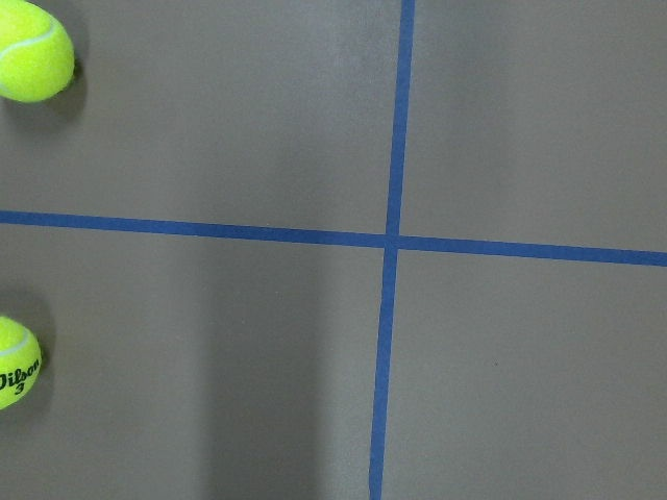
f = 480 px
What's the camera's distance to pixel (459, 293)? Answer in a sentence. The range from the camera to pixel (459, 293) is 14.0 inches.
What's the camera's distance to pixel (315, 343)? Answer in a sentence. The range from the camera to pixel (315, 343) is 14.3 inches.
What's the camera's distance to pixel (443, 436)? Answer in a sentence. The range from the camera to pixel (443, 436) is 14.0 inches.
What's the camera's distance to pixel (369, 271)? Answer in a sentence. The range from the camera to pixel (369, 271) is 14.2 inches.
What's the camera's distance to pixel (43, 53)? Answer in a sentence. The range from the camera to pixel (43, 53) is 12.9 inches.
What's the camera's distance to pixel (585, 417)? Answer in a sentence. The range from the camera to pixel (585, 417) is 13.8 inches.
